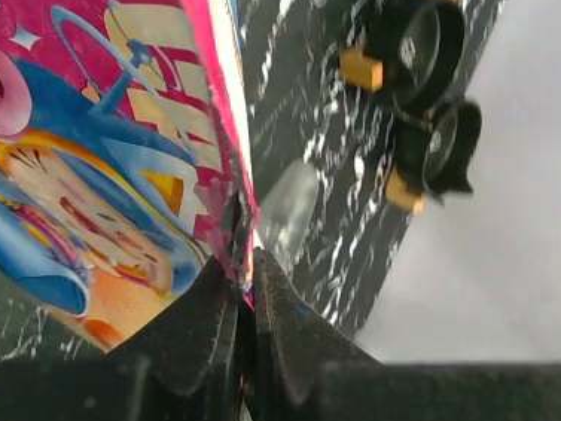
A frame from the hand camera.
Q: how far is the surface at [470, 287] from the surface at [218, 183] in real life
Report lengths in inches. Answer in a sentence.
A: The actual distance between the surface at [218, 183] and the surface at [470, 287] is close to 28.5 inches.
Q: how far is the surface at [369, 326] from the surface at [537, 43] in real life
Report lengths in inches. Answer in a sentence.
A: The actual distance between the surface at [537, 43] and the surface at [369, 326] is close to 18.0 inches.
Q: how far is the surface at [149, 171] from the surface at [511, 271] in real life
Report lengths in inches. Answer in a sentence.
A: The actual distance between the surface at [511, 271] and the surface at [149, 171] is close to 27.8 inches.
